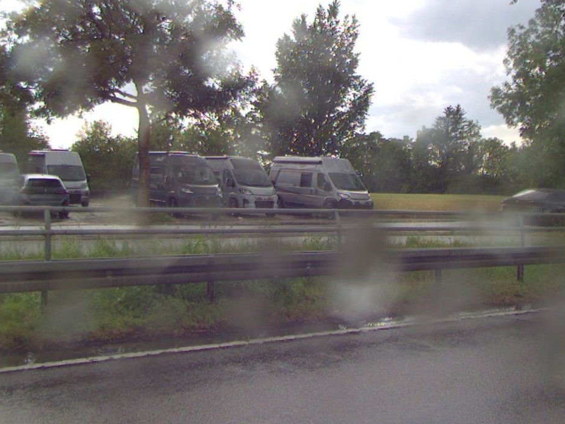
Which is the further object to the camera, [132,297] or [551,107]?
[551,107]

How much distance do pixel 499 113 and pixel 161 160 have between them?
23.0 m

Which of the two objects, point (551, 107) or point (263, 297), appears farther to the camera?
point (551, 107)

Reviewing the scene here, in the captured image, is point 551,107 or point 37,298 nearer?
point 37,298

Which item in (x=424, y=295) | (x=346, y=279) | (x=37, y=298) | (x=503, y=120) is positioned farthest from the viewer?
(x=503, y=120)

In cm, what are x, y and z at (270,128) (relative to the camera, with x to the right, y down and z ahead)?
(-82, -525, 3939)

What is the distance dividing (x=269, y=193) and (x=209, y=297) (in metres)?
18.5

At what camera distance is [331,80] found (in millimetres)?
38356

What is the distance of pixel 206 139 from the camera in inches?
1480

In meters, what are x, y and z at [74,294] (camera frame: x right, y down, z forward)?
(-2.52, 0.96, 7.27)

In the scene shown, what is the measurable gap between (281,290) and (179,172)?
62.1ft

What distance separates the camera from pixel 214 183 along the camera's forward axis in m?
23.6

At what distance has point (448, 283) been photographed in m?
9.40

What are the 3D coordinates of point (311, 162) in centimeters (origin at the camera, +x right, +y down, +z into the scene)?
(128, -214, 2719)

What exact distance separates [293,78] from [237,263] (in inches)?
1258

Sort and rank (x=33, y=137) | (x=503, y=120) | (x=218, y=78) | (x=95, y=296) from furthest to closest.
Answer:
(x=33, y=137)
(x=503, y=120)
(x=218, y=78)
(x=95, y=296)

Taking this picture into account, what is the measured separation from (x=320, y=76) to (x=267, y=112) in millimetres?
4352

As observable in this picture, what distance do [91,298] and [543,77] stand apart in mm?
35750

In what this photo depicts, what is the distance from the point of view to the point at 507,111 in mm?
37550

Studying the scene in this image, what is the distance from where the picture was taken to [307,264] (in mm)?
8045

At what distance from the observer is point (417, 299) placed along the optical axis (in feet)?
28.1

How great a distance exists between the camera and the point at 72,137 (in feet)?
204

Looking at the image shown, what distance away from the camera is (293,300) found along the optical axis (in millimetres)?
7777
